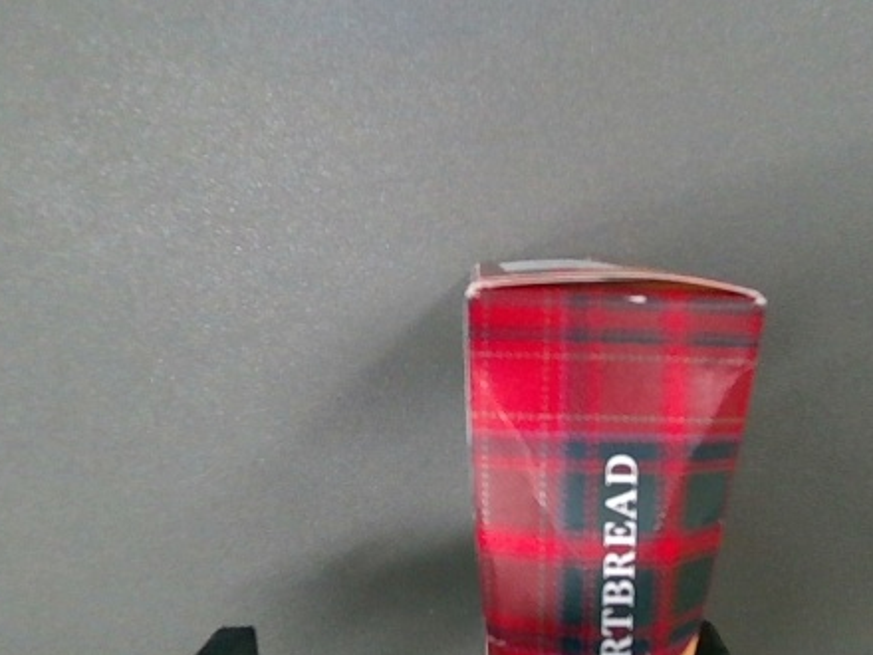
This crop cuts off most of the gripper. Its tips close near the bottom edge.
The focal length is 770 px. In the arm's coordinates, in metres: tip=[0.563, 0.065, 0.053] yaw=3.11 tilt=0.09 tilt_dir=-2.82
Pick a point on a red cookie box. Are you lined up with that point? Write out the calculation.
Red cookie box: pixel (612, 556)
Spot straight below the gripper: (458, 559)
Gap right in the image ≈ 0.021 m
Gap up in the image ≈ 0.036 m
Image right, in the arm's axes = (cos(yaw), sin(yaw)) = (cos(3.11), sin(3.11)) = (-1.000, 0.032)
Image up, in the arm's axes = (-sin(yaw), cos(yaw)) = (-0.032, -1.000)
Move = gap right × image right + gap up × image up = 0.021 × (-1.000, 0.032) + 0.036 × (-0.032, -1.000) = (-0.022, -0.035) m
Goal = tip + move = (0.563, 0.065) + (-0.022, -0.035) = (0.541, 0.030) m
Distance to move = √((-0.022)² + (-0.035)²) = 0.041 m
Lined up (within 0.02 m)? 0.041 ≥ 0.02, so no
